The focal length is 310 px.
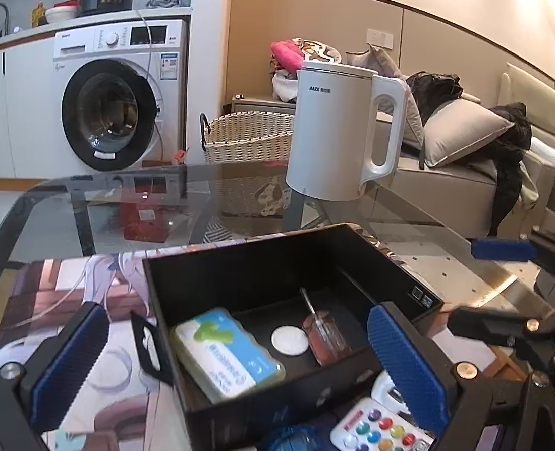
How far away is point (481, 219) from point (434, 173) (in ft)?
1.35

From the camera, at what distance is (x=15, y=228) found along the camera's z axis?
34.7cm

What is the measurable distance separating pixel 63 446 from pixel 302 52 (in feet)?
5.42

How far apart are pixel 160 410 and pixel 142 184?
1.470 ft

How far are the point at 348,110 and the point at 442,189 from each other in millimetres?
955

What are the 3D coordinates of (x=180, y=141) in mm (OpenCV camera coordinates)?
(-405, -357, 1235)

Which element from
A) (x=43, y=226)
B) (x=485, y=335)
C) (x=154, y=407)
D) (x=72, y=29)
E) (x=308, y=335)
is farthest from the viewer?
(x=72, y=29)

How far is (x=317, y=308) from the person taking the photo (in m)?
0.28

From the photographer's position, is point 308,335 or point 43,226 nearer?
point 308,335

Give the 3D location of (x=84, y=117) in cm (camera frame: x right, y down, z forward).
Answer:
(-83.1, -47.2, 109.7)

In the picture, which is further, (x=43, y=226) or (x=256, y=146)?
(x=256, y=146)

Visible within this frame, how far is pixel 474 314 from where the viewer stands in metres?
0.13

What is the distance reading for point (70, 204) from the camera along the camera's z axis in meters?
0.45

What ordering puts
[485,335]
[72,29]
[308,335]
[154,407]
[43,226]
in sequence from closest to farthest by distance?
[485,335]
[154,407]
[308,335]
[43,226]
[72,29]

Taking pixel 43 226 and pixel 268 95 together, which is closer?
pixel 43 226

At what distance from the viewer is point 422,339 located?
8.7 cm

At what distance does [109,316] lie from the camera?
234mm

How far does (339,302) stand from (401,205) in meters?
0.33

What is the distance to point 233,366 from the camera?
0.19m

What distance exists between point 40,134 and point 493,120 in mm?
2184

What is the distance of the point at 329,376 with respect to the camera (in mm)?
149

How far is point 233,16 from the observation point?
1.45m

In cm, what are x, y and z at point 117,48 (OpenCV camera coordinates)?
(-62.2, -71.1, 97.0)
